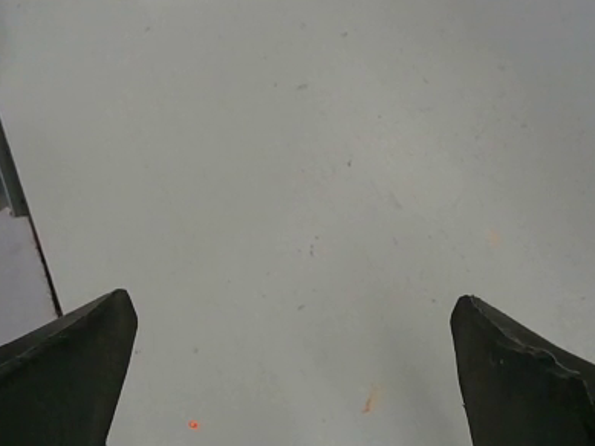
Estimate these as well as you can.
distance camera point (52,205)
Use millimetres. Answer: 415 mm.
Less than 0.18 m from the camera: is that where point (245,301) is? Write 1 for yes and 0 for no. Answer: 0
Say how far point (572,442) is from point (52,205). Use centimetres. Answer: 39.4 cm.
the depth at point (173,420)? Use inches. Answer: 12.9 in.
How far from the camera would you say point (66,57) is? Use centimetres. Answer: 46.8 cm.
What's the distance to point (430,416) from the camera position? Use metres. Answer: 0.285 m.
